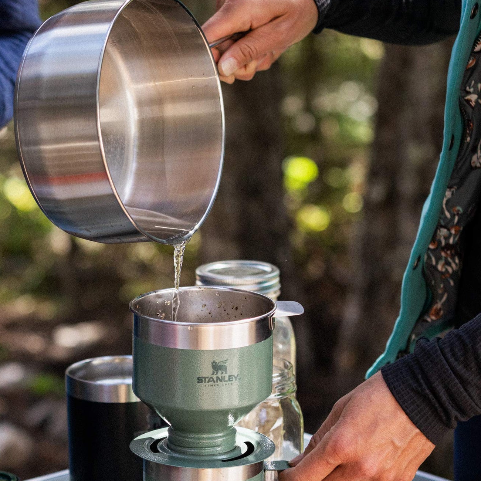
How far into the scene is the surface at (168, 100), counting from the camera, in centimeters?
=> 102.0 cm.
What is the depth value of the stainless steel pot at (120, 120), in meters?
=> The camera is 1.006 m from the stainless steel pot at (120, 120).
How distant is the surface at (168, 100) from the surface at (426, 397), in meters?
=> They're about 0.304 m apart.
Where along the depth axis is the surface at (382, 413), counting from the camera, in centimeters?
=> The surface at (382, 413) sits about 89.2 cm away.
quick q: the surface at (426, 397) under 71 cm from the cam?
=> No
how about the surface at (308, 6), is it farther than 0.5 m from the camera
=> Yes
